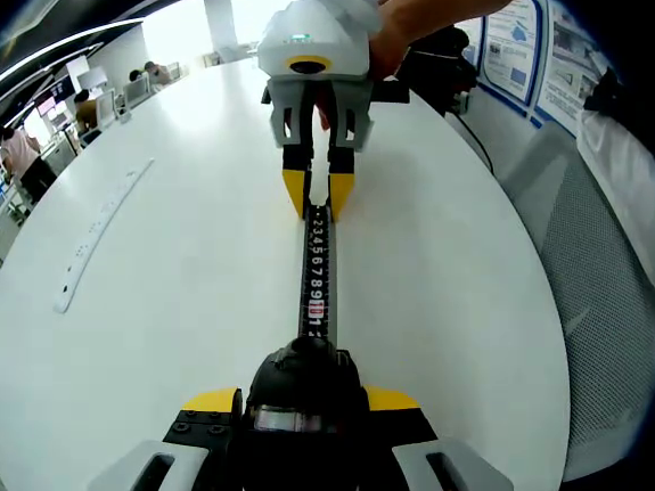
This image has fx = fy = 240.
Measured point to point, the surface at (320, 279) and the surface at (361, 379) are 7.8 cm apart.
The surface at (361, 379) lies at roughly 14.3 cm from the camera.
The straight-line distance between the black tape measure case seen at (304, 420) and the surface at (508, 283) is 23.2 cm.
